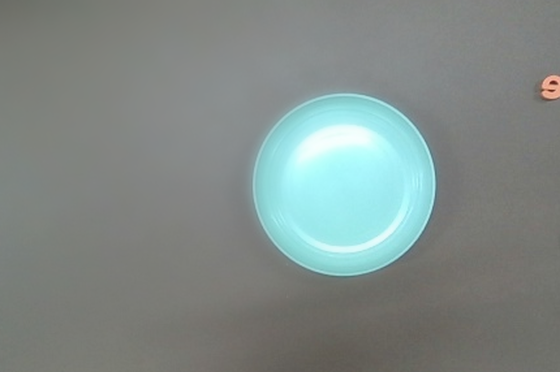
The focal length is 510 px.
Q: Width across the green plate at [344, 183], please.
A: 19.7cm
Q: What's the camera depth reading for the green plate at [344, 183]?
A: 56.3cm
